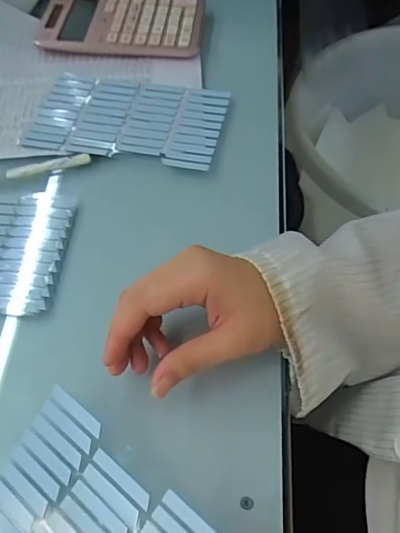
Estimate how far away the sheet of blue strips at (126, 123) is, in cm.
43.7
